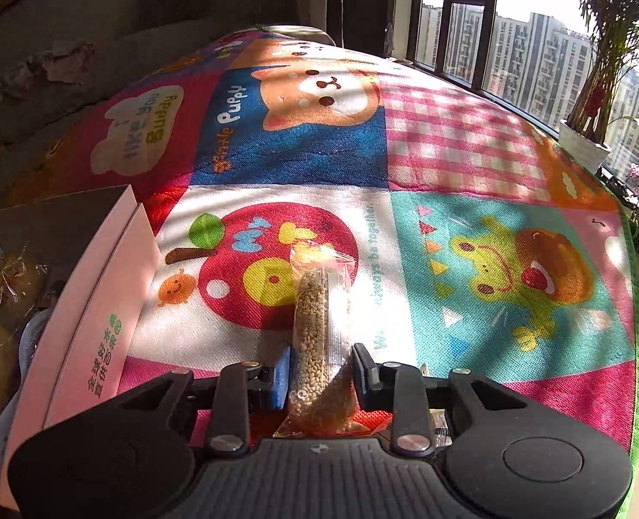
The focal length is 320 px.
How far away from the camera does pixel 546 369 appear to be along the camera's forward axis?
16.0 centimetres

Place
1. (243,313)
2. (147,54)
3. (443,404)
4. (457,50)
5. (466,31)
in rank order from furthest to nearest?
1. (457,50)
2. (466,31)
3. (147,54)
4. (243,313)
5. (443,404)

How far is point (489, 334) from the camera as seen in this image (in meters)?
0.182

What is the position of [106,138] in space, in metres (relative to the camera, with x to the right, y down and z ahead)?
(-0.270, -0.158, 0.319)

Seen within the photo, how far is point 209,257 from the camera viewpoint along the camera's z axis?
22.6 cm

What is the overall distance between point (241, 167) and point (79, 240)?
6.74 inches

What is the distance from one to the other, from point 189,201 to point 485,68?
3.005 metres

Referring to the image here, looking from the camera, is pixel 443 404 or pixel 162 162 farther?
pixel 162 162

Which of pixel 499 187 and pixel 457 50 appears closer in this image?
pixel 499 187

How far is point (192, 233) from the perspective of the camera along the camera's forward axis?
246 millimetres

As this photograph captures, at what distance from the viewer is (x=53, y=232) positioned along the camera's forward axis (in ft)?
0.628

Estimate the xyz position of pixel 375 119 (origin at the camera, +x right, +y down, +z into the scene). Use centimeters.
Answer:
(5.9, -15.1, 31.6)

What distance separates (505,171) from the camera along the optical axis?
30.2 cm

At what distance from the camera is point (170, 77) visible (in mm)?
374

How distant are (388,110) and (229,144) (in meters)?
0.176

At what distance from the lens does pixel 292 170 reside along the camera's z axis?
302mm

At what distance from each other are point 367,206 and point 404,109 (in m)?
0.141

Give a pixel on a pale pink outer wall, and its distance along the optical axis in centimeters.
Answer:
[98, 328], 13.4 centimeters
